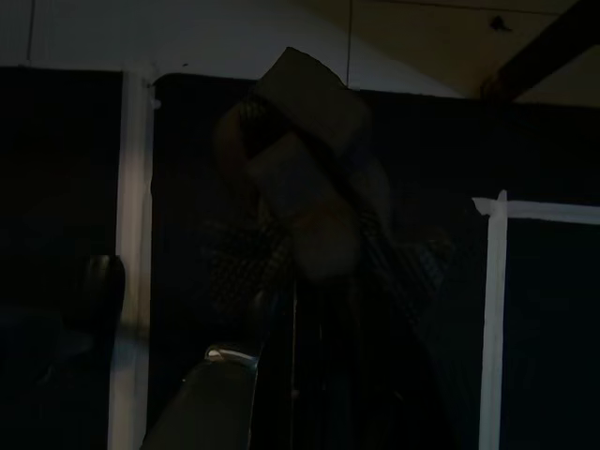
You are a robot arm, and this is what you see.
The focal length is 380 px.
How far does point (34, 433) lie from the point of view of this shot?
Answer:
approx. 24.5 inches
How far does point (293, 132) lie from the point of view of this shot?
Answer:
approx. 3.6 inches
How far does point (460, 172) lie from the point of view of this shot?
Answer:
approx. 26.8 inches
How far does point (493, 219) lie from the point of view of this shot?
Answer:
approx. 26.5 inches
